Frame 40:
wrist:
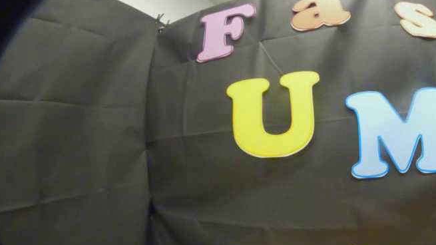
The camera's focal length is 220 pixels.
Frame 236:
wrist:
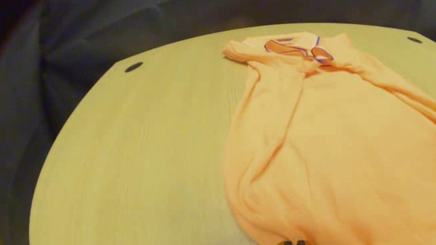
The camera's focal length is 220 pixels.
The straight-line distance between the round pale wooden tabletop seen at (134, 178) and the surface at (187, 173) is 8cm.
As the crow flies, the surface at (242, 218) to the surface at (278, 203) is 4cm.
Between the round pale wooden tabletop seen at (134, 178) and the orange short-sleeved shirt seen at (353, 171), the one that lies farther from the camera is the round pale wooden tabletop.
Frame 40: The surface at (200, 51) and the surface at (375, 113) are 98cm apart.
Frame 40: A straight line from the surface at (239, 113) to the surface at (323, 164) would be 40cm long.
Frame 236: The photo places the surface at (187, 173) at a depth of 23cm.
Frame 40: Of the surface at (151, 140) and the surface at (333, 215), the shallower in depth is the surface at (333, 215).
